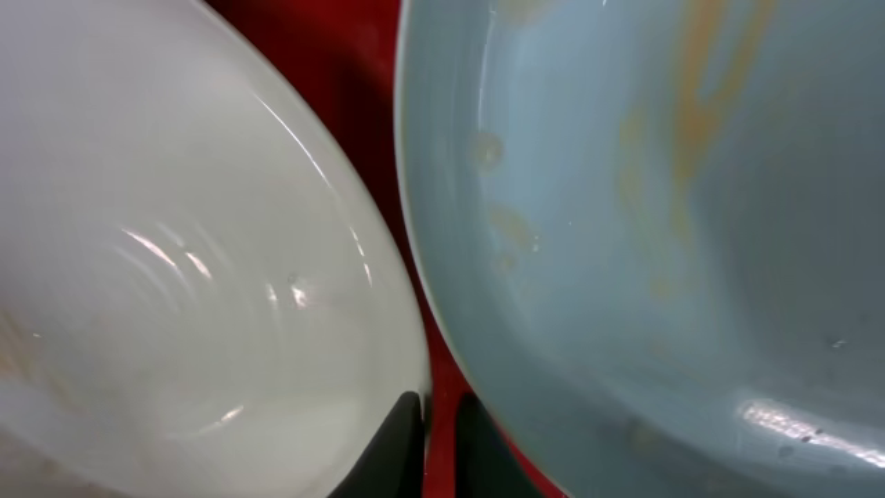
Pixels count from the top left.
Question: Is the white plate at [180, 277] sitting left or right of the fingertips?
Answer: I'm going with left.

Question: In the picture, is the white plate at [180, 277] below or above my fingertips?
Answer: In the picture, the white plate at [180, 277] is above the fingertips.

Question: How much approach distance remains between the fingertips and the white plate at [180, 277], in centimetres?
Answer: The white plate at [180, 277] is 3.2 centimetres ahead.

